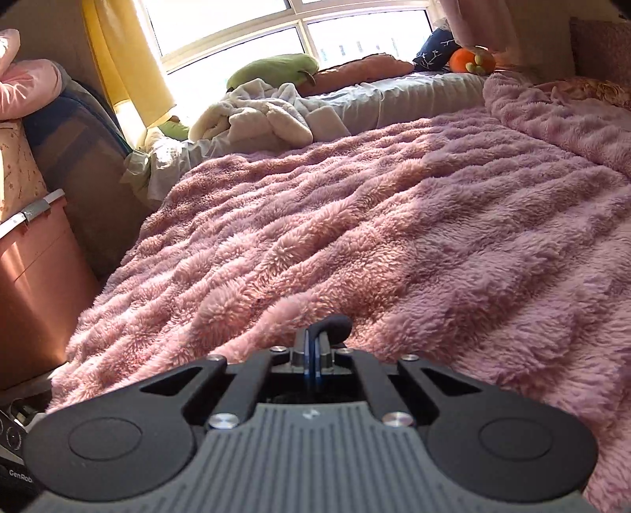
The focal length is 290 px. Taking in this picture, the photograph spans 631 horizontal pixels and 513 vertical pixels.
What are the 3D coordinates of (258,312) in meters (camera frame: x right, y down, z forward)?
(-0.054, 0.047, 0.286)

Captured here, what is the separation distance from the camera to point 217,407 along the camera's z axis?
61 millimetres

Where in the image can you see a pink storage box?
(35, 276)

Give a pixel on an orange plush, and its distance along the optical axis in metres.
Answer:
(471, 59), 0.851 metres

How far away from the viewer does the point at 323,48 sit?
1.34 meters

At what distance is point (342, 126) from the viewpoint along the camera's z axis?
80.3 cm

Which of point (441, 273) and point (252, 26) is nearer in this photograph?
point (441, 273)

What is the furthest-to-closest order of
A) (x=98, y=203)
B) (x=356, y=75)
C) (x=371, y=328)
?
1. (x=356, y=75)
2. (x=98, y=203)
3. (x=371, y=328)

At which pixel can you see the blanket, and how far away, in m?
[355,217], 0.365 m

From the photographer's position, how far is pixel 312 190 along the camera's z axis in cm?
50.6

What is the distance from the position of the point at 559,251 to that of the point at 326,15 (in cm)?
169.3

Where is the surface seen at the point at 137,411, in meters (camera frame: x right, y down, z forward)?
(-0.041, 0.034, 0.054)

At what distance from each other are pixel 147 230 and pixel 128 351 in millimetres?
381

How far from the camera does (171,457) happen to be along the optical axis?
1.69 inches

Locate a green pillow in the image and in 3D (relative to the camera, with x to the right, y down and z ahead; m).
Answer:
[275,66], at (-0.149, -0.786, 0.984)

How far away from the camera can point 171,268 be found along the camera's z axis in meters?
0.44

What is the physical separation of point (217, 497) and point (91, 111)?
1066mm

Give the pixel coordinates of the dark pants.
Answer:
[335,325]

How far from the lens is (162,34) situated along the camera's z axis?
44.04 inches

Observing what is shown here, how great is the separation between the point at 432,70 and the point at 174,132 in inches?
47.10

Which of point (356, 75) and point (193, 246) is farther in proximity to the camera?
point (356, 75)

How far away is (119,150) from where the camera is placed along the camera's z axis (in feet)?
2.43
